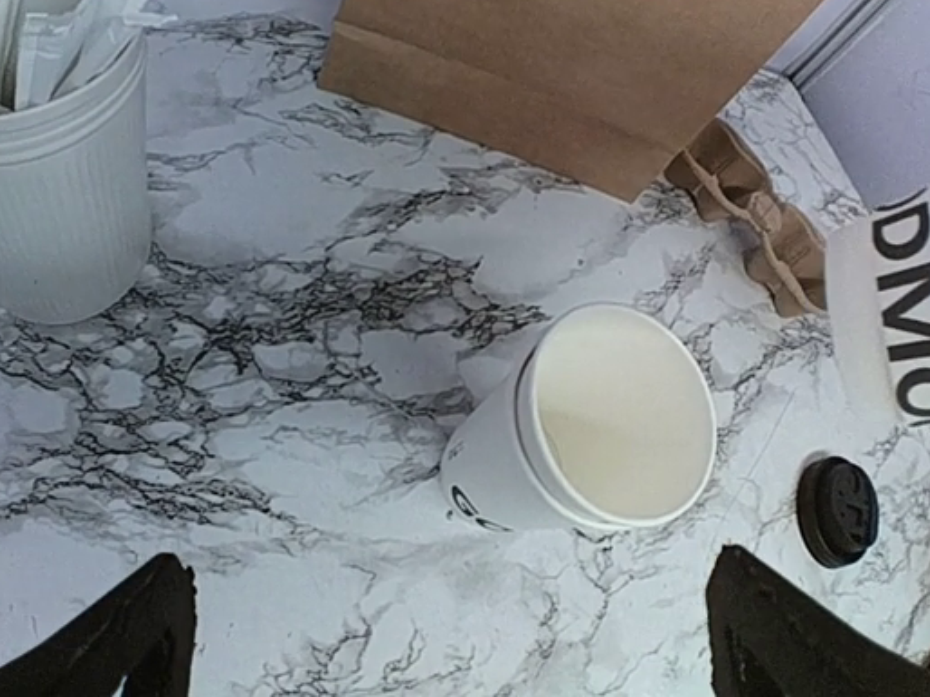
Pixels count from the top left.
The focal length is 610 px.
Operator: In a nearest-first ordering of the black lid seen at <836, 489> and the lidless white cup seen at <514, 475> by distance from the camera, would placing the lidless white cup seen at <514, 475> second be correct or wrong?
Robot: wrong
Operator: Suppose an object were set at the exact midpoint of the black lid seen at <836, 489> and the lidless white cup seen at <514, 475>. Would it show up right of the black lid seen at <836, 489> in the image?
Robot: no
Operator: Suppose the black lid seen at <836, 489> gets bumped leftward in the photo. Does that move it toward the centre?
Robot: yes
